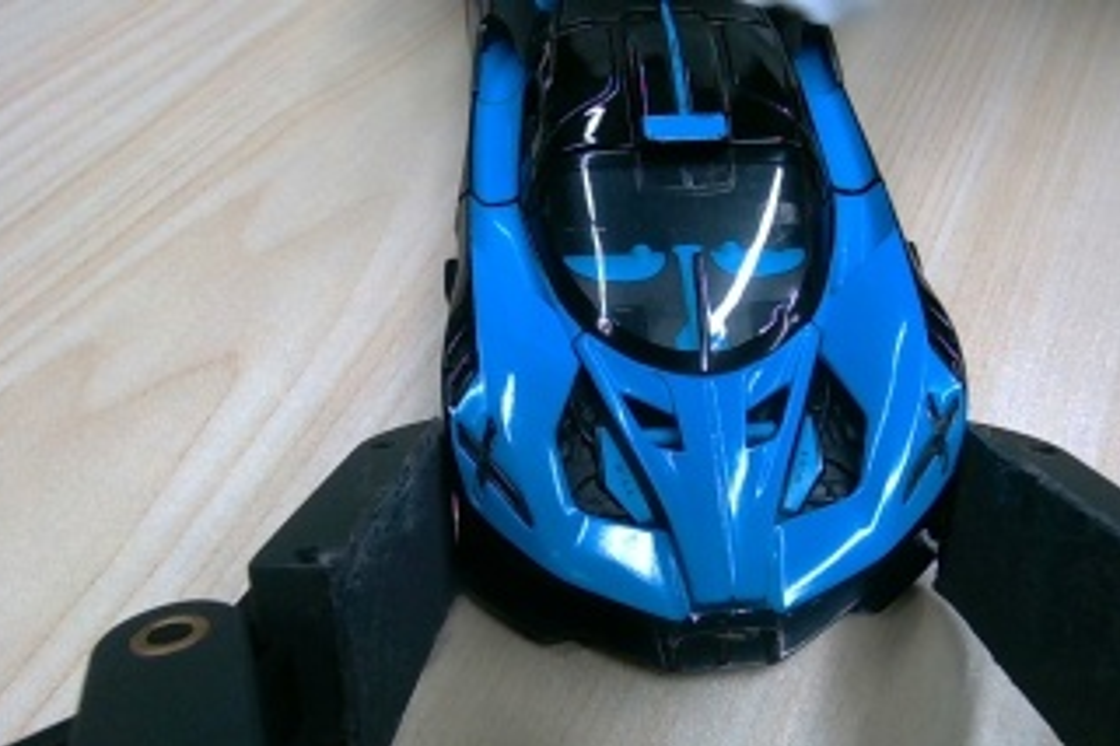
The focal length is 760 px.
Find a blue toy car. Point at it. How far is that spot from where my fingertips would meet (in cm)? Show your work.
Where the fingertips would meet: pixel (698, 470), depth ≈ 11.4 cm
Blue toy car: pixel (708, 401), depth ≈ 8.3 cm
Forward = object depth - fingertip depth = 8.3 - 11.4 = -3.1 cm
Right of the fingertips ≈ -0.1 cm
Down from the fingertips ≈ -1.0 cm
Distance = √(forward² + right² + down²) = √((-3.1)² + (-0.1)² + (-1.0)²) = 3.3 cm
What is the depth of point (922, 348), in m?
0.087
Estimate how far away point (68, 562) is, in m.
0.105
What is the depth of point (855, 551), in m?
0.079
